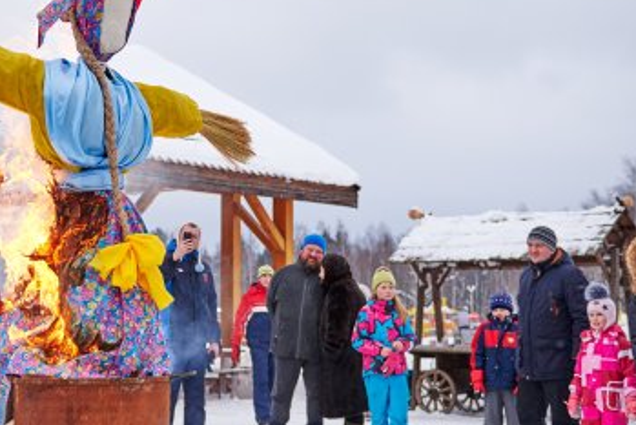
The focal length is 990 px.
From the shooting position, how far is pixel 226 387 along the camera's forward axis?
48.9ft

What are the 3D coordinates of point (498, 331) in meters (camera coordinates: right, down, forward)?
(1.40, 0.92, 8.09)

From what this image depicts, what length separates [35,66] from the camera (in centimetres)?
353

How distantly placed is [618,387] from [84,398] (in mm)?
4526

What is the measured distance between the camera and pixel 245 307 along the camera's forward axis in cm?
1364

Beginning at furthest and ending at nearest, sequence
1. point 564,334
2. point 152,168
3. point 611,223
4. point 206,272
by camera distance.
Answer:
point 611,223
point 152,168
point 206,272
point 564,334

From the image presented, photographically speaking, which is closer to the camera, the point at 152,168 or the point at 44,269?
the point at 44,269

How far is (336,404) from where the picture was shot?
8.51m

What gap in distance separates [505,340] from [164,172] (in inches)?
233

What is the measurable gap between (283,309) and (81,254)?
5.15m

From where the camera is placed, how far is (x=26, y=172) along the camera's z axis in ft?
12.6

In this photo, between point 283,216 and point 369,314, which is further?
point 283,216

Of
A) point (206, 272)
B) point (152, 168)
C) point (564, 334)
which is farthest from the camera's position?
point (152, 168)

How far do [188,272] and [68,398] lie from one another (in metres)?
5.12

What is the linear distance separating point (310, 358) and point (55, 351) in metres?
5.06

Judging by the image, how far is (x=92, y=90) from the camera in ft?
12.0

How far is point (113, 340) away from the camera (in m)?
3.60

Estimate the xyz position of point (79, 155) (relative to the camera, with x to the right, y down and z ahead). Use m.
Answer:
(-0.89, -0.21, 3.61)

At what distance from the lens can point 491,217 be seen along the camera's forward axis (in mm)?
17861

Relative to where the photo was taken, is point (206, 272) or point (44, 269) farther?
point (206, 272)

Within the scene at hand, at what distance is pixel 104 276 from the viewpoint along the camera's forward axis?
11.6 ft

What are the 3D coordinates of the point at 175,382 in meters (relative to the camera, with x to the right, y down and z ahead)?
(-1.24, 1.48, 8.67)

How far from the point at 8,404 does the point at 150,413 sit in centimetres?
66
